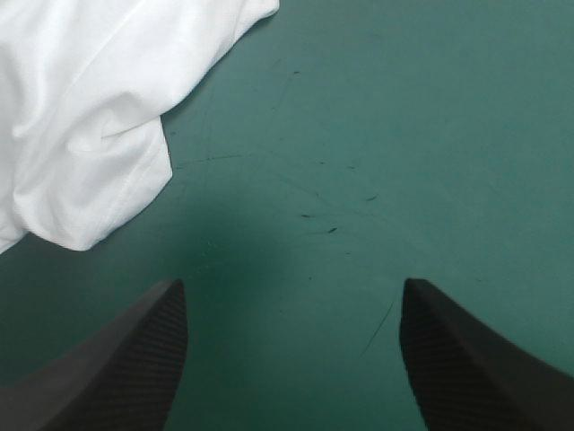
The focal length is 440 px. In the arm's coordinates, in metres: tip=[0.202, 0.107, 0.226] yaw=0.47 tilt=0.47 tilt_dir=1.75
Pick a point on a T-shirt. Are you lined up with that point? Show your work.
T-shirt: at (92, 69)
Going straight down, the gripper lands at: (252, 267)
Offset right in the picture ≈ -0.092 m
Offset up in the picture ≈ 0.110 m
Picture right, in the arm's axes = (cos(yaw), sin(yaw)) = (cos(0.47), sin(0.47)) = (0.892, 0.453)
Picture up, in the arm's axes = (-sin(yaw), cos(yaw)) = (-0.453, 0.892)
Move = offset right × picture right + offset up × picture up = -0.092 × (0.892, 0.453) + 0.110 × (-0.453, 0.892) = (-0.132, 0.056) m
Goal = tip + move = (0.202, 0.107) + (-0.132, 0.056) = (0.070, 0.163) m
Distance to move = √((-0.132)² + 0.056²) = 0.143 m
Lined up (within 0.02 m)? 0.143 ≥ 0.02, so no
